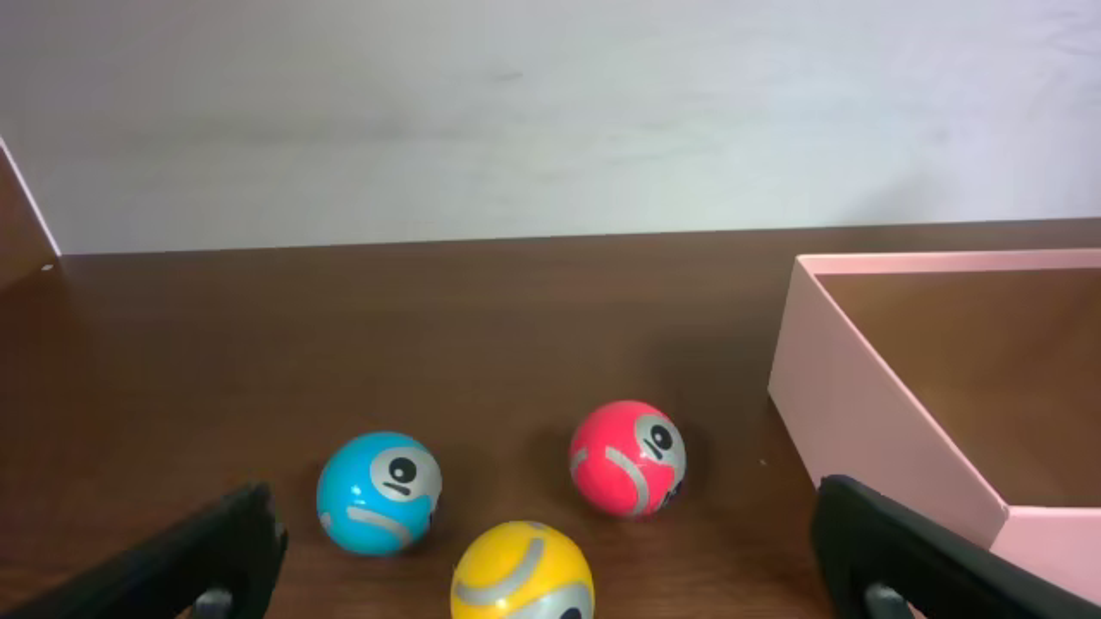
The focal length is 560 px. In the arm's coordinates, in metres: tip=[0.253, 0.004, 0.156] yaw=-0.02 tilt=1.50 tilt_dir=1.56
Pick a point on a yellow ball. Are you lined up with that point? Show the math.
Yellow ball: pixel (522, 578)
Where the gripper would land, going straight down: below the image
Error right in the image: about -0.014 m
Error up in the image: about 0.065 m
Image right, in the arm's axes = (cos(yaw), sin(yaw)) = (cos(-0.02), sin(-0.02)) = (1.000, -0.020)
Image up, in the arm's axes = (-sin(yaw), cos(yaw)) = (0.020, 1.000)
Move = error right * image right + error up * image up = -0.014 * (1.000, -0.020) + 0.065 * (0.020, 1.000) = (-0.013, 0.065) m
New position = tip + move = (0.253, 0.004) + (-0.013, 0.065) = (0.240, 0.069) m
Distance to move = sqrt((-0.013)^2 + 0.065^2) = 0.066 m
Lined up (within 0.02 m)? 0.066 >= 0.02, so no
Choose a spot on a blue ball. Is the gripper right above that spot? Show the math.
Blue ball: pixel (381, 484)
Where the gripper would land, going straight down: below the image
Error right in the image: about -0.080 m
Error up in the image: about 0.112 m
Image right, in the arm's axes = (cos(yaw), sin(yaw)) = (cos(-0.02), sin(-0.02)) = (1.000, -0.020)
Image up, in the arm's axes = (-sin(yaw), cos(yaw)) = (0.020, 1.000)
Move = error right * image right + error up * image up = -0.080 * (1.000, -0.020) + 0.112 * (0.020, 1.000) = (-0.078, 0.114) m
New position = tip + move = (0.253, 0.004) + (-0.078, 0.114) = (0.175, 0.118) m
Distance to move = sqrt((-0.078)^2 + 0.114^2) = 0.138 m
Lined up (within 0.02 m)? 0.138 >= 0.02, so no
